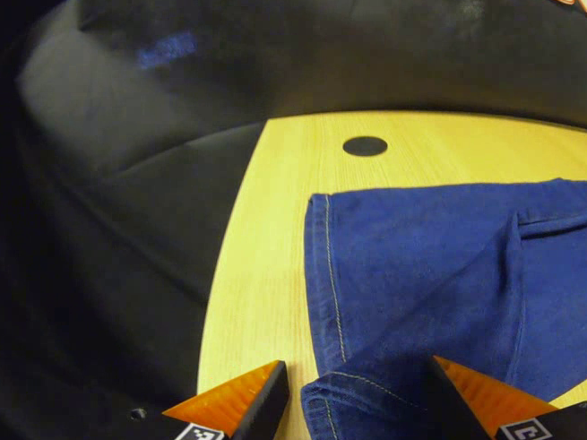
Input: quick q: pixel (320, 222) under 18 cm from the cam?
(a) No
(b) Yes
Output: a
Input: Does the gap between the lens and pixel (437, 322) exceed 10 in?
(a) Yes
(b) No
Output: b
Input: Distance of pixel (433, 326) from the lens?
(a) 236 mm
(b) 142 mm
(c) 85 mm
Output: b
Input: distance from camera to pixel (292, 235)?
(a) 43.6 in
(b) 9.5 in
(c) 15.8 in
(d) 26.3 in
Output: b
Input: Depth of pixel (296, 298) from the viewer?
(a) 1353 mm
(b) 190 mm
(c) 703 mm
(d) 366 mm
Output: b
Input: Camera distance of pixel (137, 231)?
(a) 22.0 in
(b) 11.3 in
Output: a
